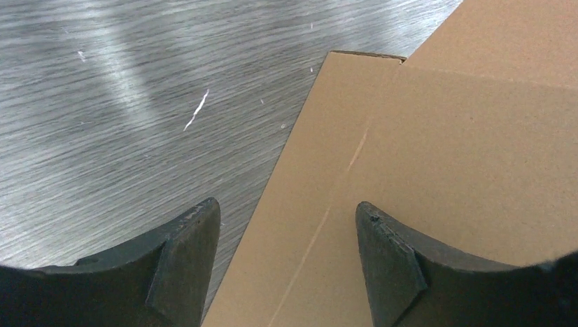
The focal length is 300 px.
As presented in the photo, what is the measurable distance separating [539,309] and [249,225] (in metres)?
0.176

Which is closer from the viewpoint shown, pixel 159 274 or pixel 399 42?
pixel 159 274

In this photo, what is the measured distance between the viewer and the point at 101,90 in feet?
0.441

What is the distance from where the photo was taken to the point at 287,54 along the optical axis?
0.187 meters

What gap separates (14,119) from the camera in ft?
0.394

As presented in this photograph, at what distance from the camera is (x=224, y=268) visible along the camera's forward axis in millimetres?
219

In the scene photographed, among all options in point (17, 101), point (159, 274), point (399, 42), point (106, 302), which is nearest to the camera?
point (106, 302)

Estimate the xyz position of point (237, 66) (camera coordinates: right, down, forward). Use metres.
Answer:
(-0.029, -0.054, 0.170)

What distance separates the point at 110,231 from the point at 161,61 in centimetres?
9.2

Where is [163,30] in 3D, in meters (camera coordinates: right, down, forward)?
(-0.058, -0.062, 0.141)

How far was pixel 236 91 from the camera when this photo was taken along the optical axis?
0.175 m

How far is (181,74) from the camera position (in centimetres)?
15.3

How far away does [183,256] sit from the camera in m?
0.097

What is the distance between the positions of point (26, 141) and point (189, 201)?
81 millimetres

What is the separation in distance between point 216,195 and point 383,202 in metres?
0.103

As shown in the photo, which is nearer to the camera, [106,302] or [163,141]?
[106,302]

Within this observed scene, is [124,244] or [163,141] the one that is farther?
[163,141]

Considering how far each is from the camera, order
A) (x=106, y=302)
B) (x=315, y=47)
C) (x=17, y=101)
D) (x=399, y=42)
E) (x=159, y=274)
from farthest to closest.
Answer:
(x=399, y=42), (x=315, y=47), (x=17, y=101), (x=159, y=274), (x=106, y=302)

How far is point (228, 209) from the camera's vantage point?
202mm

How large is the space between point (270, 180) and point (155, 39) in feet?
0.352

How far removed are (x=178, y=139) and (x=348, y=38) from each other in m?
0.136

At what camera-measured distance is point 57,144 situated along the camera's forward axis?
0.132 m

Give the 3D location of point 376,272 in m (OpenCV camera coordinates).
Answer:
(0.032, 0.040, 0.109)
